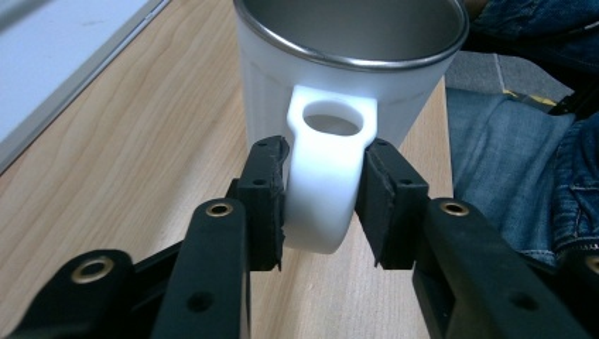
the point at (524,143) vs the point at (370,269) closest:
The point at (370,269)
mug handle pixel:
(325,175)
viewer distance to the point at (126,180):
17.5 cm
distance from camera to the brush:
Can't see any brush
